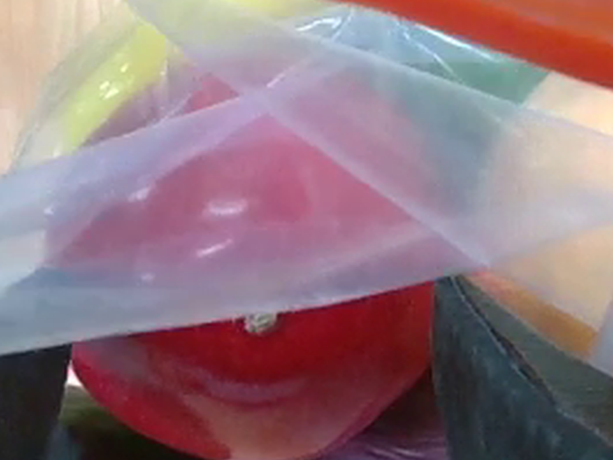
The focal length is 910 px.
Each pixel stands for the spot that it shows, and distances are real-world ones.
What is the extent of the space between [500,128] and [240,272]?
0.188 ft

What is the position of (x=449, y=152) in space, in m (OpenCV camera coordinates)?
(0.025, -0.014, 0.159)

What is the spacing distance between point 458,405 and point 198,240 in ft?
0.152

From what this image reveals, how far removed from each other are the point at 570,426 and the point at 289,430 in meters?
0.081

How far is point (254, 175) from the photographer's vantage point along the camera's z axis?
146 mm

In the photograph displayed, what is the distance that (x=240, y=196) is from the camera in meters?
0.145

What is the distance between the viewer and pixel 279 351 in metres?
0.155

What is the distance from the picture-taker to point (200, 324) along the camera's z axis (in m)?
0.143

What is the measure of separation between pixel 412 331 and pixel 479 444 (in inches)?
1.94

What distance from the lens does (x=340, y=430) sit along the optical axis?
0.163 m

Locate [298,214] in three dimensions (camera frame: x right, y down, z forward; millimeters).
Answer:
(-1, -3, 147)

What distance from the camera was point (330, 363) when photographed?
158mm

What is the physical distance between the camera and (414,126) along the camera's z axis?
159 mm

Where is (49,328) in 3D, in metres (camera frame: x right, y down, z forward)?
(-0.037, 0.014, 0.130)

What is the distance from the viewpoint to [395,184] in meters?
0.150

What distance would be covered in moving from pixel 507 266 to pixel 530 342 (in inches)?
1.62

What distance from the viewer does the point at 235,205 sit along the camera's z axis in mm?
144
